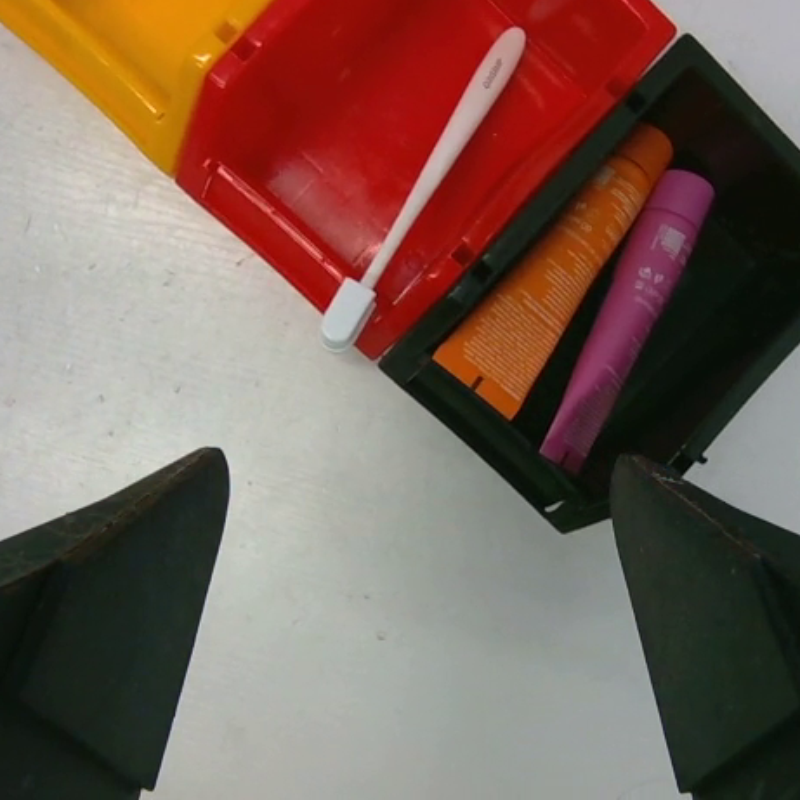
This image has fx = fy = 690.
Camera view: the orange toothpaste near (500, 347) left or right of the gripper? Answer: right
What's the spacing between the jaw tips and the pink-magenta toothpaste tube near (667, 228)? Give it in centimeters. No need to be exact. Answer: 22 cm
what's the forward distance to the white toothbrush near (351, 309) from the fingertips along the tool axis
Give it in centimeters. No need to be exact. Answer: 12 cm
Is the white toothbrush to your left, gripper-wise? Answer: yes
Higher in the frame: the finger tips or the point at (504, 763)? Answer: the finger tips
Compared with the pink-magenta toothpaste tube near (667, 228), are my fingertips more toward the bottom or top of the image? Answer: bottom
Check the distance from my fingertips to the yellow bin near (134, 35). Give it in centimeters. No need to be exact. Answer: 29 cm
